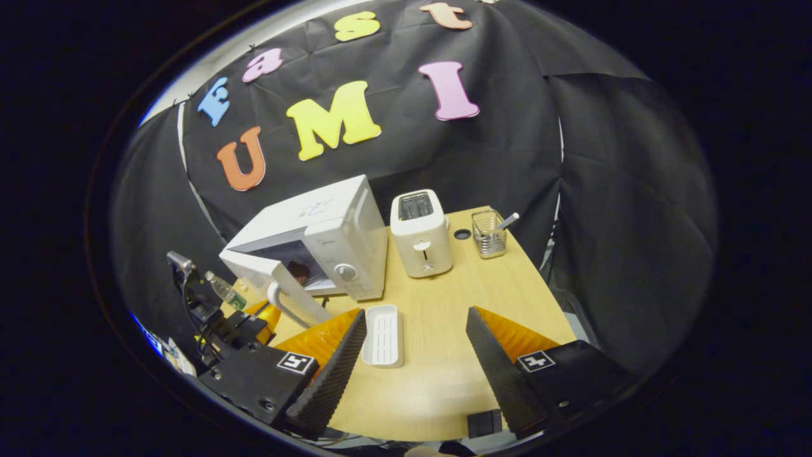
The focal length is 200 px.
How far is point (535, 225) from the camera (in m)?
0.82
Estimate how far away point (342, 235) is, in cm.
35.2
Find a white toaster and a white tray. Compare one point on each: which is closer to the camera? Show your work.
White toaster: at (419, 221), depth ~ 44.8 cm
White tray: at (382, 351), depth ~ 33.8 cm
Compare the depths: 33.8 < 44.8
Closer to the camera: white tray
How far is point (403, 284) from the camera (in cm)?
50.5
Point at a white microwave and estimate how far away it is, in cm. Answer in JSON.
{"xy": [320, 232], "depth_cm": 34.4}
